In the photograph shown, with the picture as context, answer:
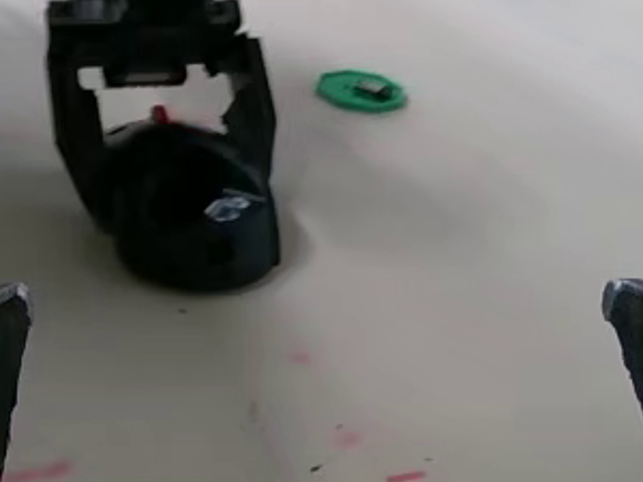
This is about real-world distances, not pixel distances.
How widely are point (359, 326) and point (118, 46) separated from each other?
140 mm

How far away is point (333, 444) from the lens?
0.238 meters

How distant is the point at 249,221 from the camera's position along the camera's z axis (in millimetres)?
291

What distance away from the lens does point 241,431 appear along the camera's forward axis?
0.237m

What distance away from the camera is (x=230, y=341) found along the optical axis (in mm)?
271

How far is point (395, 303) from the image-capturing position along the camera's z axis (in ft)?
0.990

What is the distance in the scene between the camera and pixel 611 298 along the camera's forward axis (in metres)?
0.109

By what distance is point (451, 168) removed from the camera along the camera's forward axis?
1.305 ft

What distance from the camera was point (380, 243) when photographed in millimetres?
335

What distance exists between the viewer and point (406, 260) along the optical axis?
32.7 centimetres

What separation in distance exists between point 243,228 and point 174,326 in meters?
0.042

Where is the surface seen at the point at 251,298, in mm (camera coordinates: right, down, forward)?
(-25, 20, 292)

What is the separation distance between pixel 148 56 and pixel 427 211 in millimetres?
133

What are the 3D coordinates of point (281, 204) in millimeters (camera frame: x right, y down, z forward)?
(-17, -15, 348)

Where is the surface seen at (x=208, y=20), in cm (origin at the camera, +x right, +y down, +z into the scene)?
(-4.4, -8.6, 32.1)
